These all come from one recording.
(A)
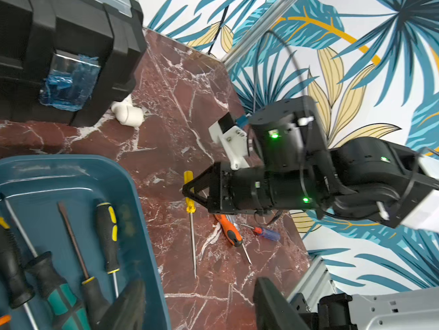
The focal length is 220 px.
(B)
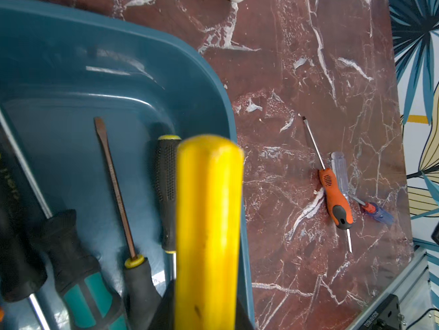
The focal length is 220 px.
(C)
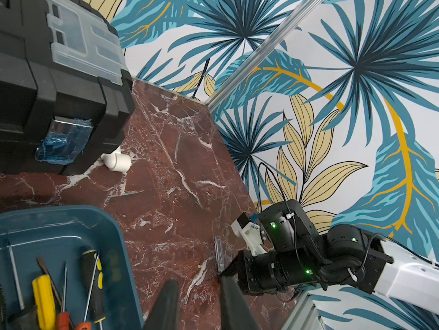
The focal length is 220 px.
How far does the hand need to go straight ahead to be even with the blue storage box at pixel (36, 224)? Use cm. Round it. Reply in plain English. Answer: 15cm along the approach axis.
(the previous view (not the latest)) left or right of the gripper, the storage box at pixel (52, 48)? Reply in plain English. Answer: I'm going with left.
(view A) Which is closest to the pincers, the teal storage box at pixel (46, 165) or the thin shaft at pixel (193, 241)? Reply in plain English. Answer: The teal storage box is nearest.
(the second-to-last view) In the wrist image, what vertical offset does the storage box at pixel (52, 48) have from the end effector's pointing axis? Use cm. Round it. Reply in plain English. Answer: Just 8cm up.
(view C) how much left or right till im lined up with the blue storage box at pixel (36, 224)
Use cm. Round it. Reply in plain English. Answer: Should be 20cm to the left.
